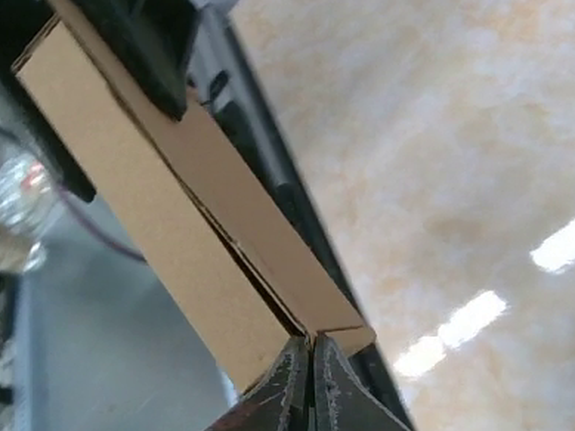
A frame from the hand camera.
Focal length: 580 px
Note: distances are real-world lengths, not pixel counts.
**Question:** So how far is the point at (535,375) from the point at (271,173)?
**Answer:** roughly 314 millimeters

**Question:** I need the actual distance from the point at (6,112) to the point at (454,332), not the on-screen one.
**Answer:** Close to 280 millimeters.

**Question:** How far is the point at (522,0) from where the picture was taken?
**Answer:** 423 millimeters.

